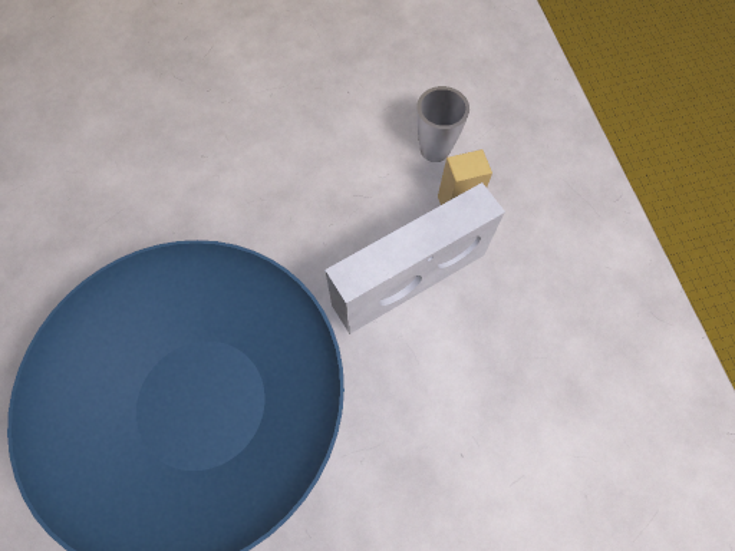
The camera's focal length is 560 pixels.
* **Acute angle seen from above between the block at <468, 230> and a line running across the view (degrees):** 31
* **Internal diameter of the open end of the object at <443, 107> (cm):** 3.9
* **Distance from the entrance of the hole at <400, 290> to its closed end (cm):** 0.6
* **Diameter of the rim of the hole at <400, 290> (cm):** 4.1
